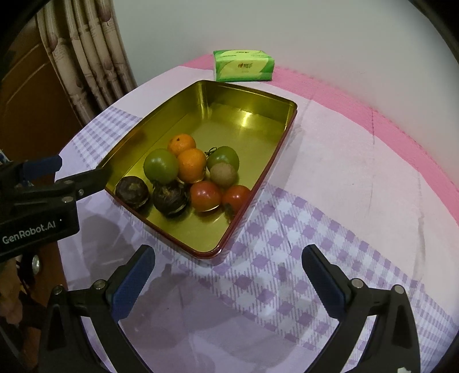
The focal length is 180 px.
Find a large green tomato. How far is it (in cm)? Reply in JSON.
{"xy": [225, 154], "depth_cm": 18.7}
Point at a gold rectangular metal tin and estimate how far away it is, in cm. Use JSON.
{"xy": [251, 121], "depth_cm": 26.0}
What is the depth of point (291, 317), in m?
0.13
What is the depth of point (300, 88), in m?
0.33
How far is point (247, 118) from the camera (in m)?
0.26
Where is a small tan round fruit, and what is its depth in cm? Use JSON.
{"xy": [223, 174], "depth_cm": 16.7}
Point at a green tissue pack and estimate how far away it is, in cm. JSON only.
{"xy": [235, 65], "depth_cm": 30.6}
